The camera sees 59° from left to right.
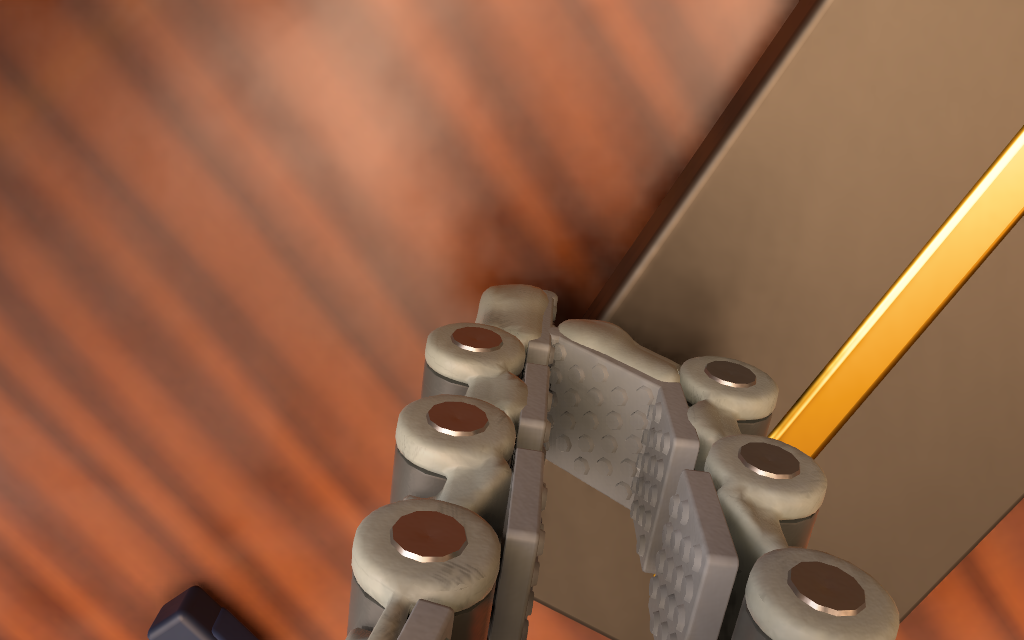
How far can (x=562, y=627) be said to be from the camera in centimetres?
20.4

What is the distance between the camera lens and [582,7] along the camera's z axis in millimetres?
153

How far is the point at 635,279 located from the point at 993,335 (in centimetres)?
6.4

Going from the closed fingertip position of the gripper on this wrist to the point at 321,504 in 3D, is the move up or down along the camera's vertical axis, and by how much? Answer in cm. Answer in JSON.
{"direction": "down", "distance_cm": 2.6}

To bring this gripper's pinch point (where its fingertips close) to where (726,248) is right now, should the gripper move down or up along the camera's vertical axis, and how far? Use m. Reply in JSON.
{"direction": "up", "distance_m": 0.025}

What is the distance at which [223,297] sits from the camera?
6.91 inches

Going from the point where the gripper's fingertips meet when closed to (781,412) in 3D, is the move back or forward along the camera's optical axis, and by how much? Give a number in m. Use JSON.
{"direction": "forward", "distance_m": 0.019}

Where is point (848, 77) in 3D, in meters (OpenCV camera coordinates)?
(0.054, -0.039, 0.144)

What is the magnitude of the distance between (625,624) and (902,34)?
123mm

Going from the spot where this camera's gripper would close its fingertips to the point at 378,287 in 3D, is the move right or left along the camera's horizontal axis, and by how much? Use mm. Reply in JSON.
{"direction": "left", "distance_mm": 37}

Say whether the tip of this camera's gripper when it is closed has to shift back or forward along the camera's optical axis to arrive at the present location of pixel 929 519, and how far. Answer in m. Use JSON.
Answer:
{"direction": "forward", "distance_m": 0.027}

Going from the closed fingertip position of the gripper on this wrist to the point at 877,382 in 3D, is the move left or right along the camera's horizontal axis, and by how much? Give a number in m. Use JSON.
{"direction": "right", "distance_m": 0.055}

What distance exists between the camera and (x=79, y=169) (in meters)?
0.167

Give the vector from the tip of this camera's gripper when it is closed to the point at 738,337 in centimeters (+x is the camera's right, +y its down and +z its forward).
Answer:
(2.9, -1.0, 1.3)

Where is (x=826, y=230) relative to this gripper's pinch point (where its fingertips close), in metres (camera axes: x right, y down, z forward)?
(0.042, -0.028, 0.005)

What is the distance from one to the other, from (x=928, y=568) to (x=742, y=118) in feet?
0.324

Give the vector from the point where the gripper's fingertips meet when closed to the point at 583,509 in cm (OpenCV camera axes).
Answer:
(0.3, 2.4, 2.8)

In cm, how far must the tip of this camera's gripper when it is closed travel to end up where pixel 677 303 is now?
2.7

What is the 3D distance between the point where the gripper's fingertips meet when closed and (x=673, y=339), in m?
0.025

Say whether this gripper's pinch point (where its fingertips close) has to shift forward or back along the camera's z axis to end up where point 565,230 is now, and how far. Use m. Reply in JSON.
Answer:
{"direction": "forward", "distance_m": 0.019}
